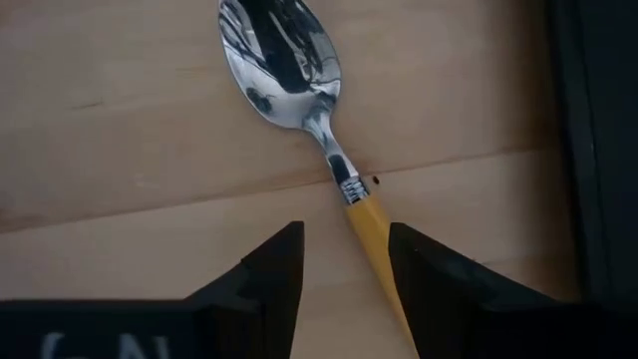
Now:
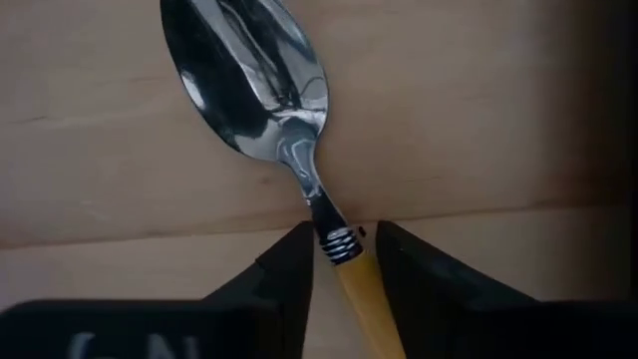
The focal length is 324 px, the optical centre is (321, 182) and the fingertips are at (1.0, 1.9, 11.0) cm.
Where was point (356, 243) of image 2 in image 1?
[366, 188]
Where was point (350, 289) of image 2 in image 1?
[358, 227]
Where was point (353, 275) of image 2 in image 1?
[360, 214]
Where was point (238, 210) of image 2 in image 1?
[273, 171]
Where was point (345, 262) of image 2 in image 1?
[355, 202]
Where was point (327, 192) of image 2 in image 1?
[343, 152]
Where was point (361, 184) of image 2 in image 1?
[370, 144]
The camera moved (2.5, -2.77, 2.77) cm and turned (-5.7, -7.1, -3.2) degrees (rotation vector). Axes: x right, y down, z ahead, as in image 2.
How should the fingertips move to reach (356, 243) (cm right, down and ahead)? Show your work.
Match in image 1: (366, 188)
Lens distortion: small
With the camera's turn undone = (366, 188) rotated by (5.7, 7.1, 3.2) degrees = (409, 159)
Shift in y = 159 - 243 = -84 px
Pixels from centre = 159 - 182 = -23 px
Depth = (focal length * move down - pixels from centre * move ahead) / shift = (324 * (-2.77) - (-23) * 2.77) / (-84) = (-897.48 - (-63.71)) / (-84) = -833.77 / (-84) = 9.9 cm
Right of the camera = (x - centre x) * depth / focal length = (356 - 321) * 9.9 / 324 = 1.1 cm
Down from the camera = (y - centre y) * depth / focal length = (243 - 182) * 9.9 / 324 = 1.9 cm
From the fingertips = (right, down, depth) - fingertips = (1.1, 1.9, 9.9) - (1.0, 1.9, 11.0) = (0.1, 0.0, -1.1) cm
Between the fingers? yes
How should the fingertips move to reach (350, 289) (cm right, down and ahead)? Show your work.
Match in image 1: (358, 227)
Lens distortion: small
With the camera's turn undone = (358, 227) rotated by (5.7, 7.1, 3.2) degrees = (397, 198)
Shift in y = 198 - 289 = -91 px
Pixels from centre = 198 - 182 = 16 px
Depth = (focal length * move down - pixels from centre * move ahead) / shift = (324 * (-2.77) - 16 * 2.77) / (-91) = (-897.48 - 44.32) / (-91) = -941.8 / (-91) = 10.3 cm
Right of the camera = (x - centre x) * depth / focal length = (350 - 321) * 10.3 / 324 = 0.9 cm
Down from the camera = (y - centre y) * depth / focal length = (289 - 182) * 10.3 / 324 = 3.4 cm
From the fingertips = (right, down, depth) - fingertips = (0.9, 3.4, 10.3) - (1.0, 1.9, 11.0) = (-0.1, 1.5, -0.7) cm
Between the fingers? maybe
